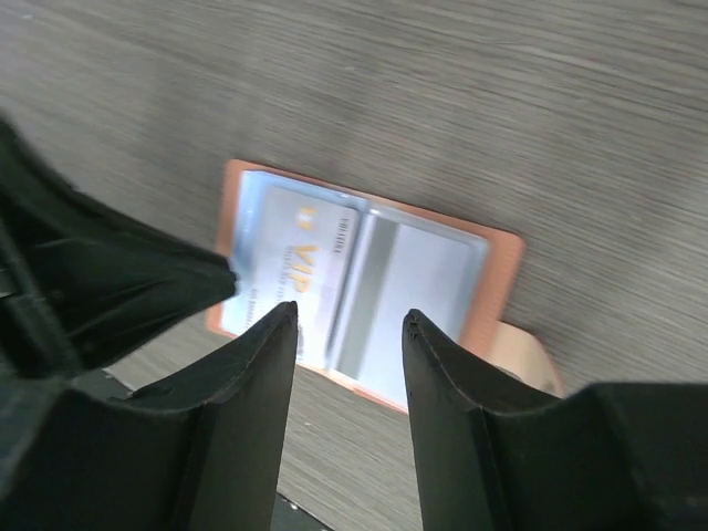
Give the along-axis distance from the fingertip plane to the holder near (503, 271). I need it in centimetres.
4.2 centimeters
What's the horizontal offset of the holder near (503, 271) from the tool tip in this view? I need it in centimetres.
7.0 centimeters to the right
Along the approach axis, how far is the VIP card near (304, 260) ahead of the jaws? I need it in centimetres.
6.6 centimeters
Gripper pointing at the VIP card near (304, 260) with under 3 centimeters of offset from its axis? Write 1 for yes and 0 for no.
0
